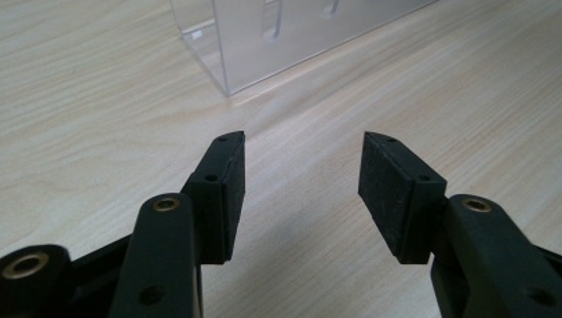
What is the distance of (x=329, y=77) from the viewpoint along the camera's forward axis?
18.6 centimetres

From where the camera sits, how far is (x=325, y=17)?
6.72 inches

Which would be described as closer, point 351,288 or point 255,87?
point 351,288

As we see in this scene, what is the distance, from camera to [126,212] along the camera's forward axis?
0.138 meters

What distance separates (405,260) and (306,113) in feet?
0.349

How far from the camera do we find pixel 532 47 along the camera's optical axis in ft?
0.685

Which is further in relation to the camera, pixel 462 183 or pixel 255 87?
pixel 255 87

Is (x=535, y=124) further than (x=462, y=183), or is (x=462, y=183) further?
(x=535, y=124)

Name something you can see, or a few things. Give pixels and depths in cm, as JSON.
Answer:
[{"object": "rack", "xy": [295, 26], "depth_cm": 16.3}]

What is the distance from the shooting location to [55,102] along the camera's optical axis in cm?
17.0

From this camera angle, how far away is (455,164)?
158 mm

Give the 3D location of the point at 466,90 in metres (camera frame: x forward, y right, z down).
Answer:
(0.186, 0.117, -0.043)

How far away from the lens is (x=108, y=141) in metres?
0.158

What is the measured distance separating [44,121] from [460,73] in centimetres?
25.1

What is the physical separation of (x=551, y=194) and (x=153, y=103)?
219 millimetres

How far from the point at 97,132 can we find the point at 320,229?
12.7 centimetres

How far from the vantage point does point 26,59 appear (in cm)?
18.6

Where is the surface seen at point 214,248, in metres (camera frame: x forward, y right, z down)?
(0.081, -0.018, 0.024)
